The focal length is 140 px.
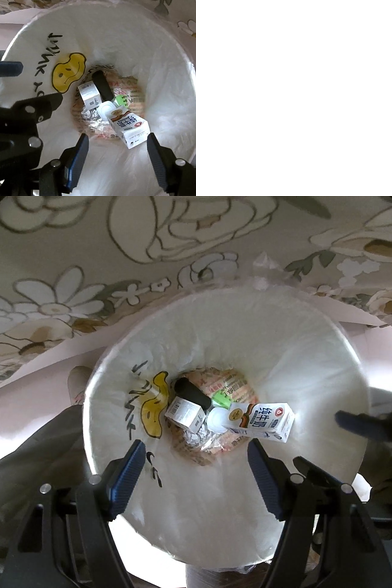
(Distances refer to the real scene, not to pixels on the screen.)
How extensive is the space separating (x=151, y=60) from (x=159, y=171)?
135 mm

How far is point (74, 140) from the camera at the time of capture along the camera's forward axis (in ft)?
1.01

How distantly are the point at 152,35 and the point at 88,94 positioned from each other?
24.7 cm

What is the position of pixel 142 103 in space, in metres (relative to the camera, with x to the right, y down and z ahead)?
(0.123, 0.016, 0.361)

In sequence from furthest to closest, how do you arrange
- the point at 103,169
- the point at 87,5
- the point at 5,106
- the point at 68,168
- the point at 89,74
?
the point at 89,74 > the point at 103,169 > the point at 5,106 > the point at 87,5 > the point at 68,168

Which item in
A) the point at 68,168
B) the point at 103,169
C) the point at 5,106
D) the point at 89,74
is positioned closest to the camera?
the point at 68,168

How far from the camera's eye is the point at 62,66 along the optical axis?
0.26 metres

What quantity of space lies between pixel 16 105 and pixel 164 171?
0.338 ft

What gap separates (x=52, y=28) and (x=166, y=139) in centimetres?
21.3

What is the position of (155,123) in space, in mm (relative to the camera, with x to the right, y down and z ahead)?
(98, 44, 218)

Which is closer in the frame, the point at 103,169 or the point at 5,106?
the point at 5,106

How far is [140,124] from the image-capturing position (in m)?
0.23

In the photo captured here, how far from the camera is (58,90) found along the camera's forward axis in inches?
11.93

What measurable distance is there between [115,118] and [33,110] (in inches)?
8.45

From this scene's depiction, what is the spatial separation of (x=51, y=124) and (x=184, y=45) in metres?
0.27

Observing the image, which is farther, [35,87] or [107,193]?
[35,87]

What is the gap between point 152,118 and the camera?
0.808 ft

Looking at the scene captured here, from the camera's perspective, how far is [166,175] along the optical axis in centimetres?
6.3

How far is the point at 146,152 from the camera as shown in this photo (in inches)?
7.68

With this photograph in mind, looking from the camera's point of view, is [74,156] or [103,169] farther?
[103,169]

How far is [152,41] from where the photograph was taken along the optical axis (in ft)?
0.41

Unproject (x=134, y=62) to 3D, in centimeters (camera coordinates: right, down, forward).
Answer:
(6.0, -6.0, 21.9)

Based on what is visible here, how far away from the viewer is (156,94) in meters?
0.21
